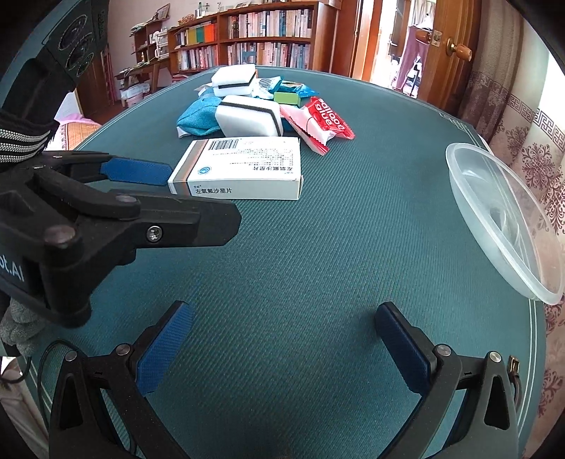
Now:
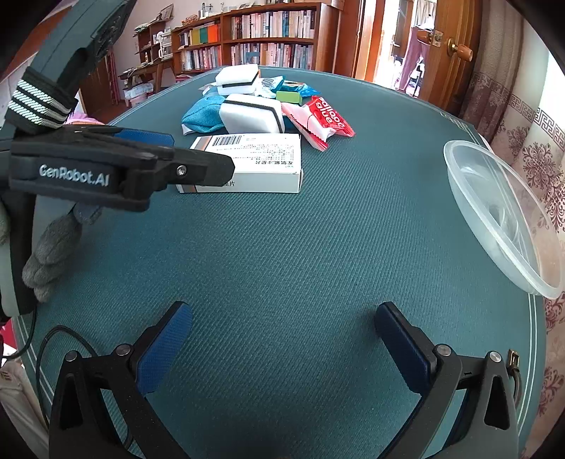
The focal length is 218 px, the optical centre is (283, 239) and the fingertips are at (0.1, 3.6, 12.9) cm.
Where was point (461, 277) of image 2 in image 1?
[460, 280]
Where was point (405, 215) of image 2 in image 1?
[406, 221]
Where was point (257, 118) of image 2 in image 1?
[254, 121]
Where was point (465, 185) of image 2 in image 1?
[467, 188]
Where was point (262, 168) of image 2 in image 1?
[260, 175]
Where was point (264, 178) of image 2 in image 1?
[262, 185]
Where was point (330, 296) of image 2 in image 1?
[332, 309]
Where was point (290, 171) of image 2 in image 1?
[289, 177]
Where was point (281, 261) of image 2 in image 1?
[281, 273]
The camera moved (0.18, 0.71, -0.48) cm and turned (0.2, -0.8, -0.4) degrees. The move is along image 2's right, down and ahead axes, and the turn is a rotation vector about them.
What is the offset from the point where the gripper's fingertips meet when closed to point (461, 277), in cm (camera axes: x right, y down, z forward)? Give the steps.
In image 1: (460, 280)
Lens distortion: too large to triangulate
Depth by eye ≈ 12.2 cm
Right of the camera ≈ 13.5 cm
Down from the camera ≈ 2.9 cm
From the fingertips = (right, down, depth) - fingertips = (13.5, 2.9, 12.2) - (0.1, 3.6, 12.9) = (13.4, -0.7, -0.7) cm
Between the fingers? no
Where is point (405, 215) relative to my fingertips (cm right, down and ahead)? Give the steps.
In image 1: (406, 221)
Lens distortion: too large to triangulate
Depth by eye ≈ 15.7 cm
Right of the camera ≈ 10.0 cm
Down from the camera ≈ -1.9 cm
From the fingertips = (right, down, depth) - fingertips = (10.0, -1.9, 15.7) - (0.1, 3.6, 12.9) = (9.9, -5.5, 2.8) cm
Between the fingers? no
